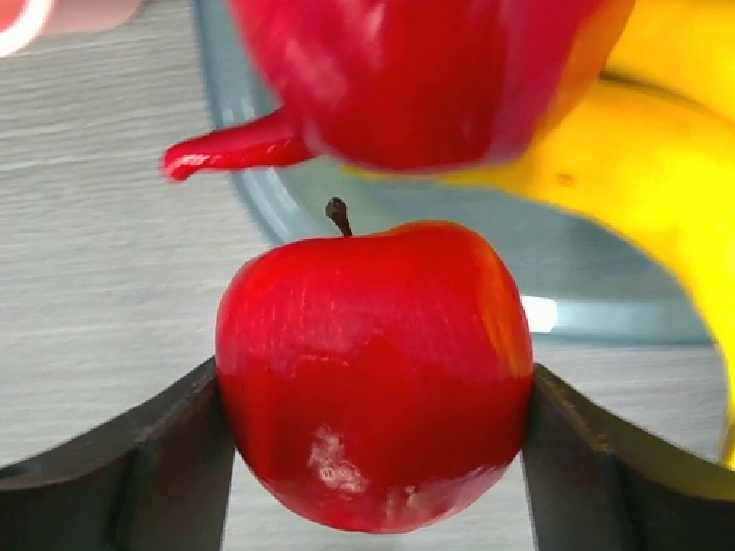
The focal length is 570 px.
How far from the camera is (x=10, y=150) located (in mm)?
265

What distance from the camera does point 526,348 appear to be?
0.120m

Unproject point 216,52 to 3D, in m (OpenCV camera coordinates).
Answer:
(-0.042, -0.063, 0.165)

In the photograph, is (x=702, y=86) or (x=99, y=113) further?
(x=99, y=113)

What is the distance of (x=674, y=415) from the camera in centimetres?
28.6

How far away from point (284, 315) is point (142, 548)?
0.157ft

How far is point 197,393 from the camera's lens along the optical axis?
113 millimetres

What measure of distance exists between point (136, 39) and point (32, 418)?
0.218m

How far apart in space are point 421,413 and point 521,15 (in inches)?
2.73

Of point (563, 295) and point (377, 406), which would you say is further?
point (563, 295)

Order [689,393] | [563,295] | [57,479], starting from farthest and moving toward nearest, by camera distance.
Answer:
1. [689,393]
2. [563,295]
3. [57,479]

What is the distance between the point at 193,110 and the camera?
0.251 meters

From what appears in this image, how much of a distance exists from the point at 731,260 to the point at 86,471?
143mm

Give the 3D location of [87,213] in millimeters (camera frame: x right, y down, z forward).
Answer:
(-131, -29, 273)

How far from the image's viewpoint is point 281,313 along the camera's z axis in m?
0.109

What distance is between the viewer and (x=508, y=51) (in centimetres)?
9.2

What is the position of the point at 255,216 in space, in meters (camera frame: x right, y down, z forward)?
(-0.035, -0.018, 0.183)

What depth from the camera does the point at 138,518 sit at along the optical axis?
0.069m

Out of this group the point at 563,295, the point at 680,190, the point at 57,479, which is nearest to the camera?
the point at 57,479

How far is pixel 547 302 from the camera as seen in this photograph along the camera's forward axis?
0.182m

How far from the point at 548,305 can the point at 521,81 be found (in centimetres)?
10.1

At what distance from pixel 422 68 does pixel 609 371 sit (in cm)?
23.5

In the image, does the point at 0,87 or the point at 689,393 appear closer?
the point at 0,87
